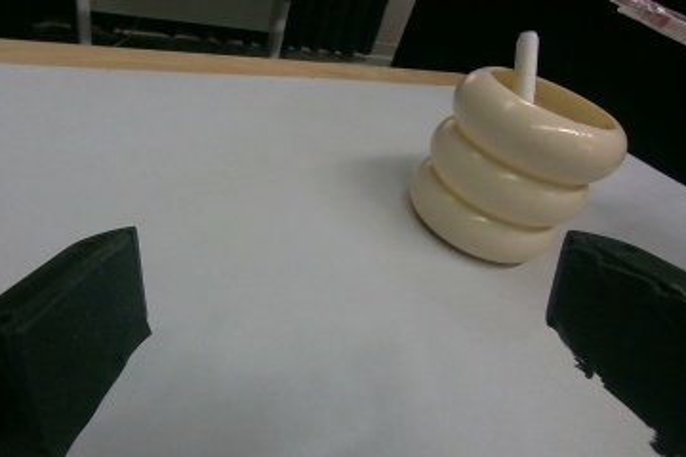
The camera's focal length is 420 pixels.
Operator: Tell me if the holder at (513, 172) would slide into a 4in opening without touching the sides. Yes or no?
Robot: no
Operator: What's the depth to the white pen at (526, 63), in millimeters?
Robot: 261mm
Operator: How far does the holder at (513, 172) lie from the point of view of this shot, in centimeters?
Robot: 23.4cm
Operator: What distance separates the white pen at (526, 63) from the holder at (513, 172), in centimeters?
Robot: 8.1cm
